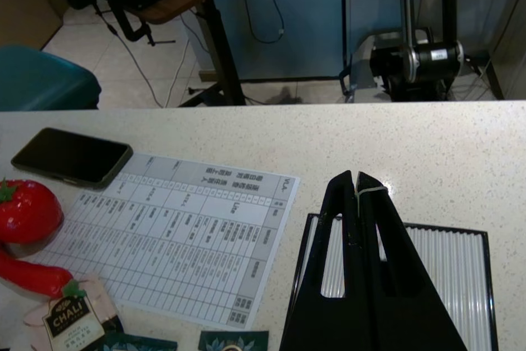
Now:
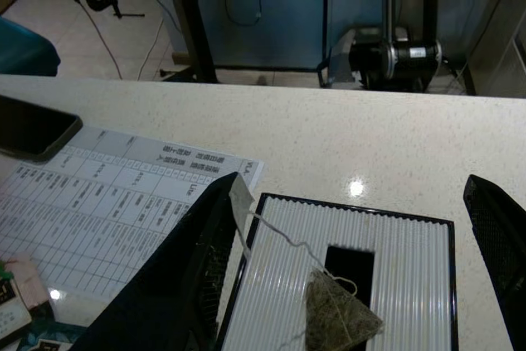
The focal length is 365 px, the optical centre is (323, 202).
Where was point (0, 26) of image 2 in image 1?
[47, 62]
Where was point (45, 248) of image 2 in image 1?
[110, 267]
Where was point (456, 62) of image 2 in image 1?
[479, 59]
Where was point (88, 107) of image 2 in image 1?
[137, 136]
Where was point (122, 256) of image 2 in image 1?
[178, 273]
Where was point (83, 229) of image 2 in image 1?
[141, 248]
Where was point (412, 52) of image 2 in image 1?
[433, 54]
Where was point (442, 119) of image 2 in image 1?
[469, 126]
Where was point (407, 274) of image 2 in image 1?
[446, 282]
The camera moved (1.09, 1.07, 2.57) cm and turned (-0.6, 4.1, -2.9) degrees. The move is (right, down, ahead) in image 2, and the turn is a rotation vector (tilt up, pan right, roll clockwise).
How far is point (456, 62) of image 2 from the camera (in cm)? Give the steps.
In image 1: (479, 59)
Lens distortion: small
Without the rotation = (479, 59) rotated by (0.6, -4.1, 2.9) degrees = (456, 66)
Parallax in y = 66 - 62 = 4 px, too small to triangulate
Estimated depth ≈ 176.7 cm
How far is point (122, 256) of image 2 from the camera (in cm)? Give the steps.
In image 1: (178, 273)
Lens distortion: small
Without the rotation = (178, 273) rotated by (0.6, -4.1, 2.9) degrees = (144, 263)
Parallax in x = 144 - 122 = 22 px
Pixels from centre = 144 - 323 = -179 px
Depth = (focal length × move right - pixels from centre × move ahead) / parallax = (365 × 1.09 - (-179) × 2.57) / 22 = (397.85 - (-460.03)) / 22 = 857.88 / 22 = 39.0 cm
